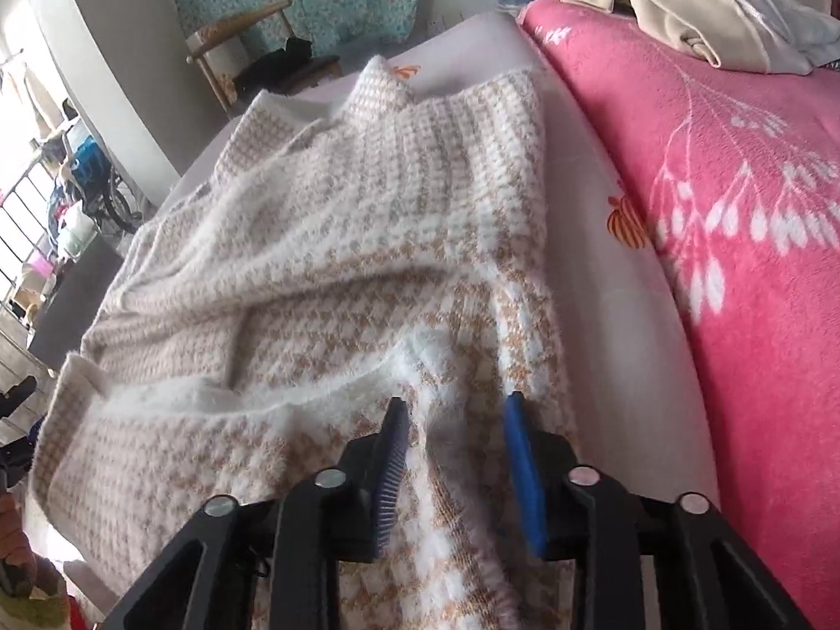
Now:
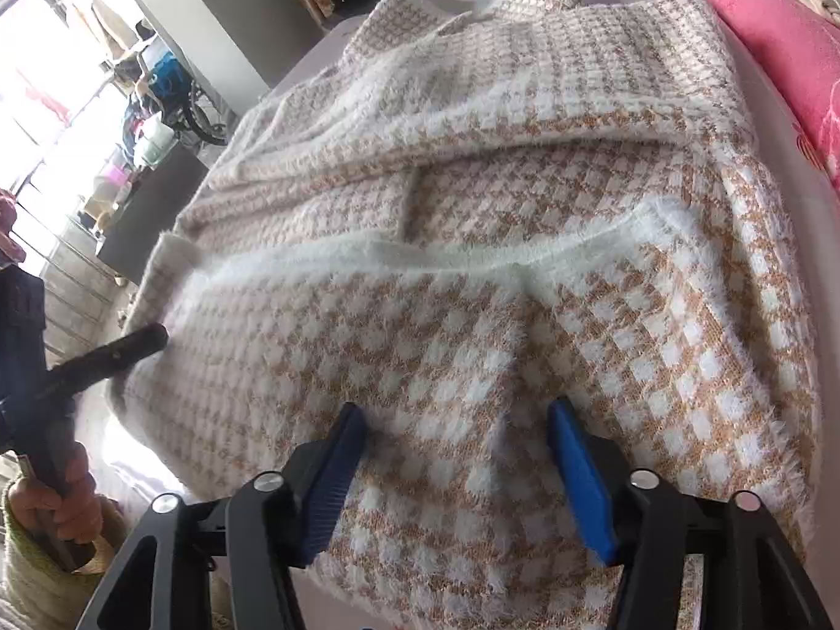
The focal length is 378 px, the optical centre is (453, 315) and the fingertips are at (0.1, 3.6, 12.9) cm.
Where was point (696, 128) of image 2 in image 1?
[455, 253]
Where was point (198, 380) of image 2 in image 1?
[98, 496]
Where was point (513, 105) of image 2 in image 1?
[301, 250]
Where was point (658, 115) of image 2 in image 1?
[418, 246]
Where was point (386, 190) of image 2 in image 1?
[219, 333]
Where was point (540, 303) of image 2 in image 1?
[313, 441]
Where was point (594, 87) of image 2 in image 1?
[380, 215]
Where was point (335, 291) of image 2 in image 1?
[169, 433]
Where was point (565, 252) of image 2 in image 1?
[331, 394]
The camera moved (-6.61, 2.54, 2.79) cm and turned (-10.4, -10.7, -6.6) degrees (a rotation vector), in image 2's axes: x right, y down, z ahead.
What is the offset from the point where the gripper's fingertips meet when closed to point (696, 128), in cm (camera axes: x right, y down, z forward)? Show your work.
In image 1: (455, 253)
Lens distortion: too large to triangulate
Depth by eye ≈ 11.8 cm
Right of the camera ≈ 10.1 cm
Down from the camera ≈ -7.8 cm
Offset = (right, down, depth) - fingertips = (10.1, -7.8, 11.8) - (0.1, 3.6, 12.9) = (10.0, -11.4, -1.1) cm
If I closed now, would that point be between the fingertips? no
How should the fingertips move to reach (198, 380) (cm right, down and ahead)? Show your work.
In image 1: (98, 496)
Lens distortion: too large to triangulate
Depth by eye ≈ 16.7 cm
Right of the camera ≈ -13.6 cm
Down from the camera ≈ 3.4 cm
Offset = (right, down, depth) - fingertips = (-13.6, 3.4, 16.7) - (0.1, 3.6, 12.9) = (-13.7, -0.2, 3.8) cm
If I closed now, would that point be between the fingertips? no
